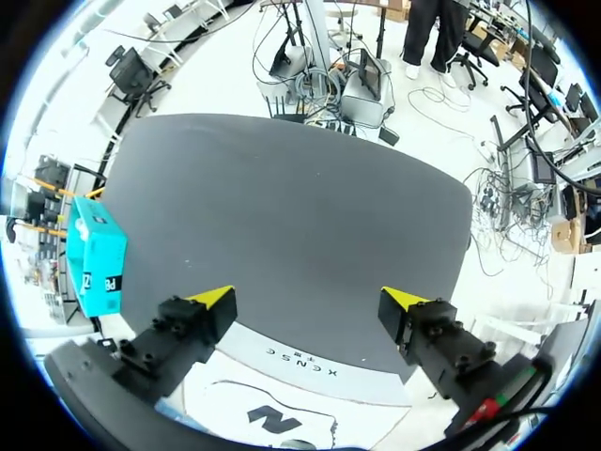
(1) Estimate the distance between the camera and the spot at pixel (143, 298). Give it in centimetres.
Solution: The distance from the camera to the spot at pixel (143, 298) is 38.0 centimeters.
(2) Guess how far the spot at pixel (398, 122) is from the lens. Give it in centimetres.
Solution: The distance between the lens and the spot at pixel (398, 122) is 109.9 centimeters.
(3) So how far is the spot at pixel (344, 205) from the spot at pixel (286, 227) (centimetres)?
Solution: The actual distance between the spot at pixel (344, 205) and the spot at pixel (286, 227) is close to 10.5 centimeters.
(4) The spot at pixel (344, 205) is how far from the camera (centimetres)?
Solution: The spot at pixel (344, 205) appears at a camera distance of 33.0 centimeters.
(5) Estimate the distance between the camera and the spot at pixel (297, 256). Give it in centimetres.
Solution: The distance between the lens and the spot at pixel (297, 256) is 33.0 centimeters.
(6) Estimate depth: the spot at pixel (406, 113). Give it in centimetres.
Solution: The estimated depth of the spot at pixel (406, 113) from the camera is 109.9 centimeters.
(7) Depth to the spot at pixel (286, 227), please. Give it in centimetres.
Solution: From where the picture was taken, the spot at pixel (286, 227) is about 34.1 centimeters away.
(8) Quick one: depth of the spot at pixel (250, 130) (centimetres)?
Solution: From where the picture was taken, the spot at pixel (250, 130) is about 38.9 centimeters away.
